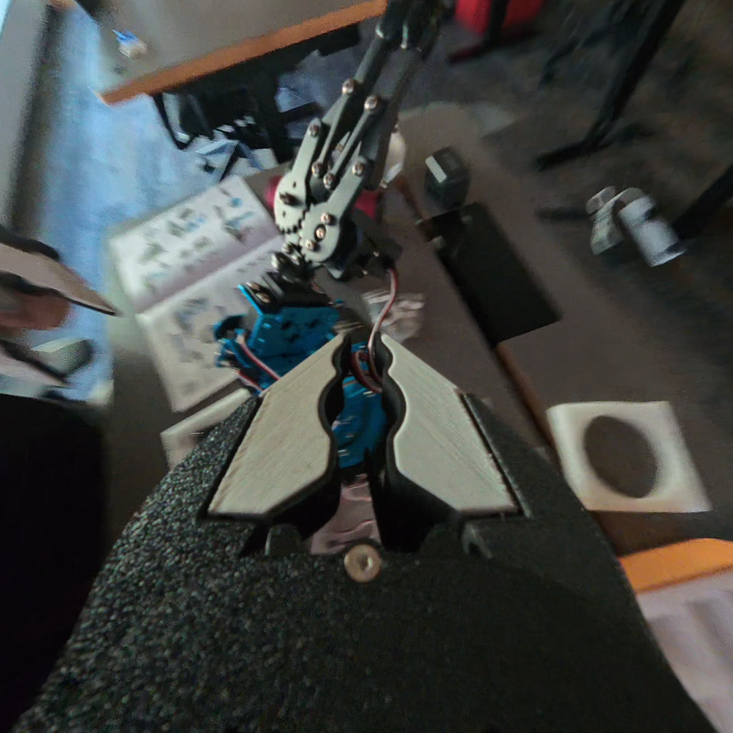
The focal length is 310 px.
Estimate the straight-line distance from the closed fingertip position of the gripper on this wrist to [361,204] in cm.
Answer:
41.6

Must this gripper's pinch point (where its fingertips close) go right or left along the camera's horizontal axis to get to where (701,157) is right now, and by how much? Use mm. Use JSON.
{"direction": "right", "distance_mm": 1484}

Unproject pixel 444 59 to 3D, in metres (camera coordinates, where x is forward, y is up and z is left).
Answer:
(1.888, 1.885, -0.482)

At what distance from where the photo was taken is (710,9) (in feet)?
5.677

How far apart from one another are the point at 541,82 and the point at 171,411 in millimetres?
2398

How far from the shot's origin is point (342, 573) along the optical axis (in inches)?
2.00

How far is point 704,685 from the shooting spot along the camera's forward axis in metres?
0.235

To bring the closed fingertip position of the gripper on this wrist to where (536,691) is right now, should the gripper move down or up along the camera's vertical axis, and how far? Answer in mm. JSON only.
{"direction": "down", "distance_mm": 56}

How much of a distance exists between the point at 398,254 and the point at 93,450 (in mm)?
549

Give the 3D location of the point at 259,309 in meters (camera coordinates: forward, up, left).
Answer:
(0.154, 0.028, 0.053)

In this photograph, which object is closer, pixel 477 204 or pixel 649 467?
pixel 649 467

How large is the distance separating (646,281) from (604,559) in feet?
5.138

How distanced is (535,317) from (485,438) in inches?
16.77

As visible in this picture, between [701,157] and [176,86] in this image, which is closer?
[176,86]

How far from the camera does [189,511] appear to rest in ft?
0.208

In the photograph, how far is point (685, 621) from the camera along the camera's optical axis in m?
0.250

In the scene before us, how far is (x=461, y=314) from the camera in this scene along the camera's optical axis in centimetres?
45.8

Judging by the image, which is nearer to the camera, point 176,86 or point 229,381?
point 229,381

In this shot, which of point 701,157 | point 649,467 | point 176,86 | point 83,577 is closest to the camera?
point 649,467

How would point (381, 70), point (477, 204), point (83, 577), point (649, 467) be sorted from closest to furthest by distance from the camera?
point (381, 70)
point (649, 467)
point (83, 577)
point (477, 204)

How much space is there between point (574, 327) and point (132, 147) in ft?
8.962

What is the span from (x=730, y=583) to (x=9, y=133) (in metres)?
3.616

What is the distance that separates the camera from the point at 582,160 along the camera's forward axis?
1.448m

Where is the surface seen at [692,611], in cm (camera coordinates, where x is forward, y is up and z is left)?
(25.3, -20.1, -26.8)

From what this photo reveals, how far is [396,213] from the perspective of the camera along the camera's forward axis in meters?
0.548

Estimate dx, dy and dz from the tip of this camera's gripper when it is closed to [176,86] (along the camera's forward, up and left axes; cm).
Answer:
(63.9, 70.6, 48.9)

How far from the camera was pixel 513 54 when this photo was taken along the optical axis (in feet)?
5.957
